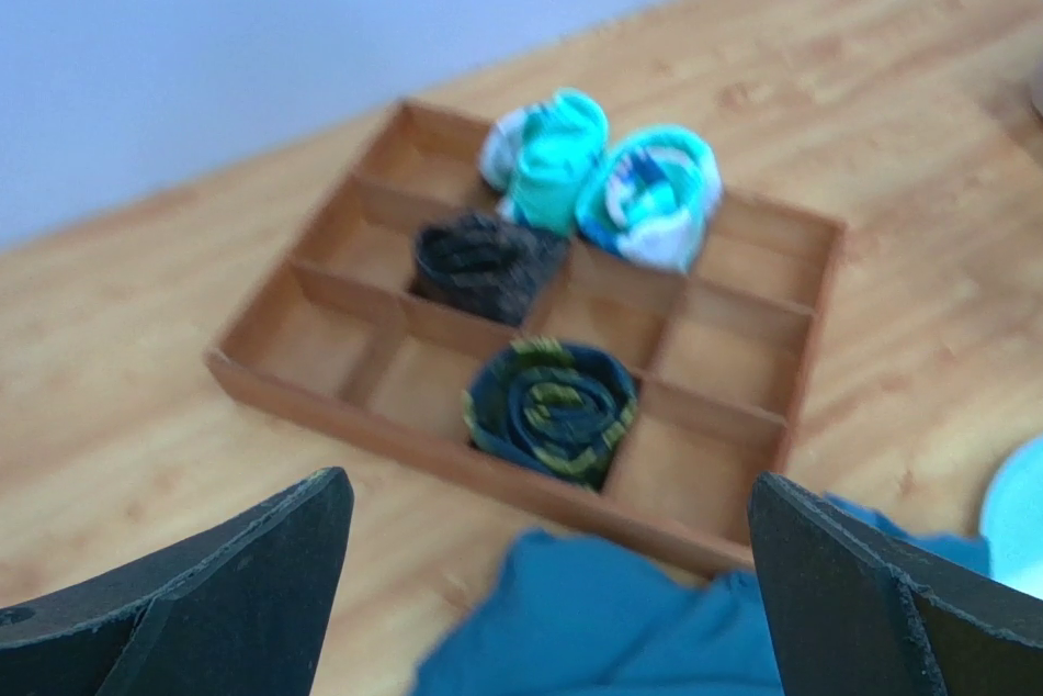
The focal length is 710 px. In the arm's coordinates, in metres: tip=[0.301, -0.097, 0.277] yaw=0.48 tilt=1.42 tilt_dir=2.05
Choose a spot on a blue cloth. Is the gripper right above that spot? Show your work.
Blue cloth: at (598, 687)
Spot straight below the gripper: (556, 690)
Error right in the image ≈ 0.021 m
Error up in the image ≈ 0.003 m
Image right, in the arm's axes = (cos(yaw), sin(yaw)) = (cos(0.48), sin(0.48)) = (0.887, 0.462)
Image up, in the arm's axes = (-sin(yaw), cos(yaw)) = (-0.462, 0.887)
Move = error right · image right + error up · image up = 0.021 · (0.887, 0.462) + 0.003 · (-0.462, 0.887) = (0.017, 0.012) m
Goal = tip + move = (0.301, -0.097) + (0.017, 0.012) = (0.318, -0.085) m
Distance to move = √(0.017² + 0.012²) = 0.021 m
Lined up (within 0.02 m)? 0.021 ≥ 0.02, so no
